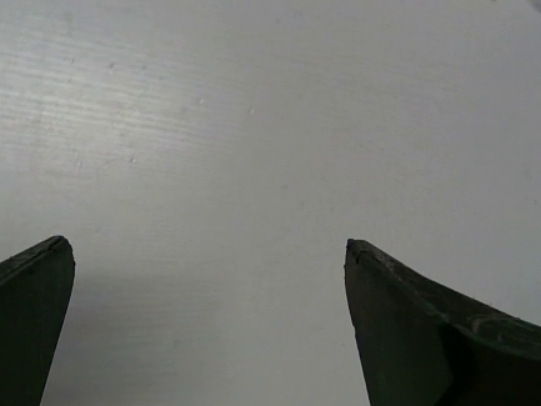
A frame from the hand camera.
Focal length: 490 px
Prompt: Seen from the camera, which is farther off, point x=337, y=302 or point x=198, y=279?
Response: Point x=337, y=302

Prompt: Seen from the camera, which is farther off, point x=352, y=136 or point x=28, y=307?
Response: Point x=352, y=136

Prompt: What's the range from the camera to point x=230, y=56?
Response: 12.0 inches

